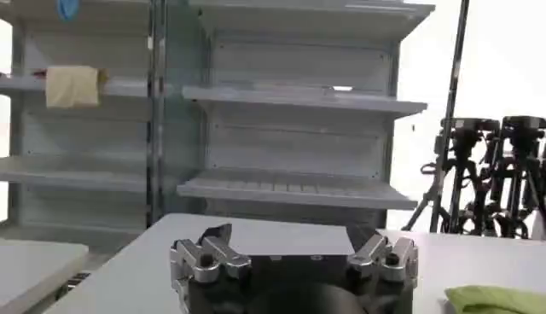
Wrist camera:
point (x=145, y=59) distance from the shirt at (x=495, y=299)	151cm
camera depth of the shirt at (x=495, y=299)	33cm
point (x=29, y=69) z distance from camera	138cm
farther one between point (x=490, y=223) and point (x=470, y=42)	point (x=470, y=42)
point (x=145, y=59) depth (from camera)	136cm
